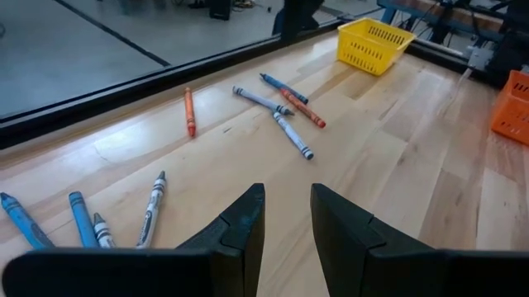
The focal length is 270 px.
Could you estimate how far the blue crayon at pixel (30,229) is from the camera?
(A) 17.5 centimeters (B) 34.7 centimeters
A
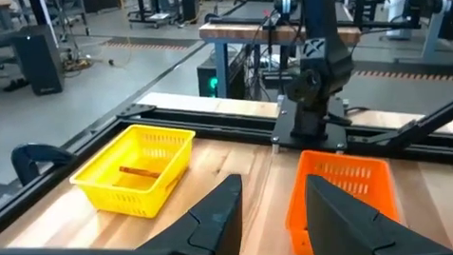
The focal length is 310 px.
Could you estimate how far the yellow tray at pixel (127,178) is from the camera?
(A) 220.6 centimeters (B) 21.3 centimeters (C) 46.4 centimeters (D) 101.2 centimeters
C
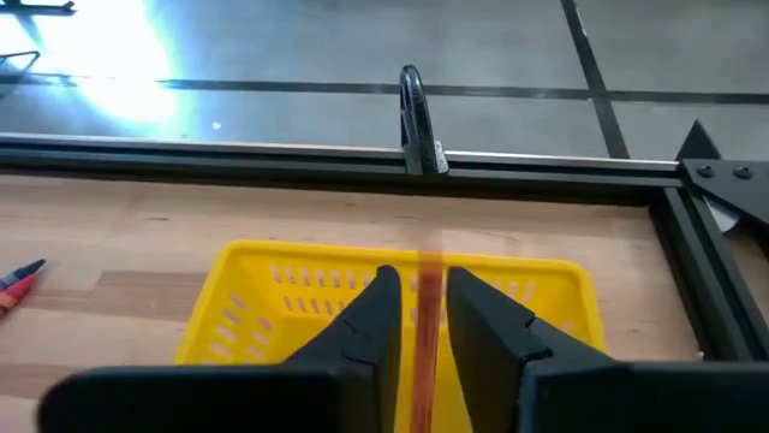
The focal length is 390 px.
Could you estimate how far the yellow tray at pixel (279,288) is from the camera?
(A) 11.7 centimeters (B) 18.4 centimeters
B
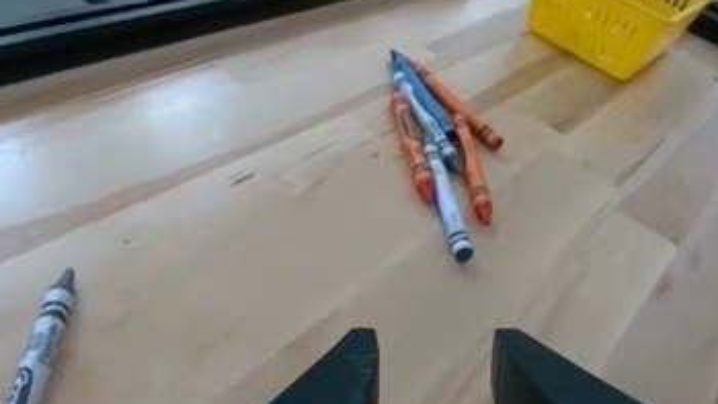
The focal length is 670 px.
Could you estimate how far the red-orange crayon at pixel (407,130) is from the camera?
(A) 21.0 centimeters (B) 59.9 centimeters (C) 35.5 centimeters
C
